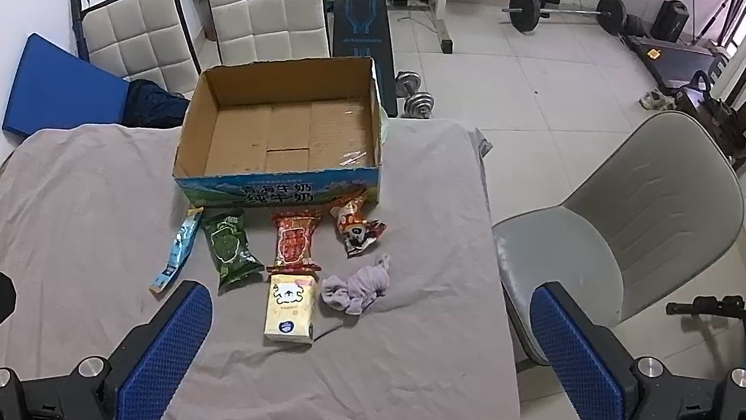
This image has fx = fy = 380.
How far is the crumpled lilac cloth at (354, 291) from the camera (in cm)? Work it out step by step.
Actual size ~ 9.6 cm
Edges: (326, 303), (390, 277)
Apparent size = sqrt((390 - 326)**2 + (303 - 277)**2) = 69 px
Distance from the camera = focal length * actual size / apparent size = 380 * 9.6 / 69 = 52.9 cm
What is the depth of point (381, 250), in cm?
57.7
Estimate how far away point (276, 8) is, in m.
1.126
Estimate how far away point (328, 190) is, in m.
0.578
